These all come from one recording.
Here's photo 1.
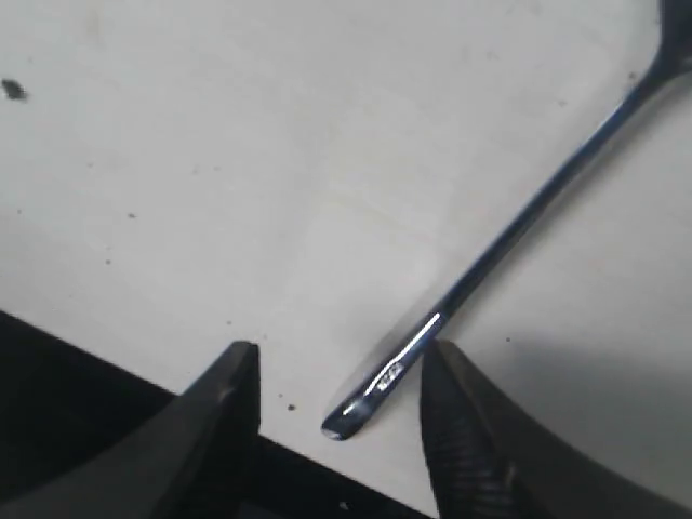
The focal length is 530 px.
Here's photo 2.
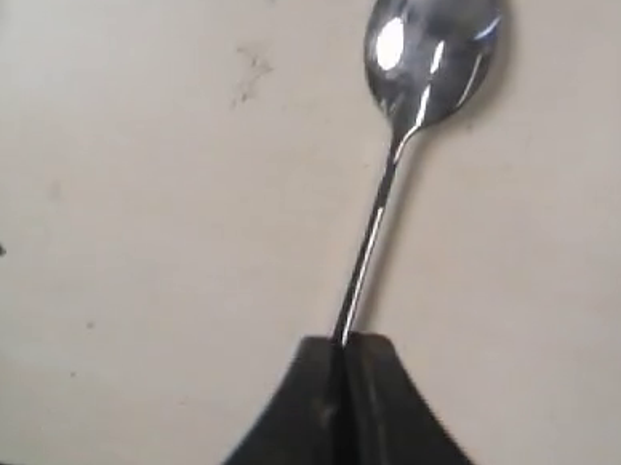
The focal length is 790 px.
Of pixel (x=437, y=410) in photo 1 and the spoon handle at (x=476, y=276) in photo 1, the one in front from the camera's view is pixel (x=437, y=410) in photo 1.
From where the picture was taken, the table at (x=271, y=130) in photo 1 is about 0.128 metres away.
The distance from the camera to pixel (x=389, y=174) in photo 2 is 0.255 metres.
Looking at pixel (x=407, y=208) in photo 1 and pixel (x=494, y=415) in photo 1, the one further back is pixel (x=407, y=208) in photo 1.
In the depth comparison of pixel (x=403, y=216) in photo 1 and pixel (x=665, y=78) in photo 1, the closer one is pixel (x=665, y=78) in photo 1.
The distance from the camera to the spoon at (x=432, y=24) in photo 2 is 0.234 metres.
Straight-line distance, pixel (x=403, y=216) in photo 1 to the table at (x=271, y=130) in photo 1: 0.038 metres.
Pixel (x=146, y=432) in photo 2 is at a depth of 0.293 metres.
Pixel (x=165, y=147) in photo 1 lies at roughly 0.138 metres from the camera.
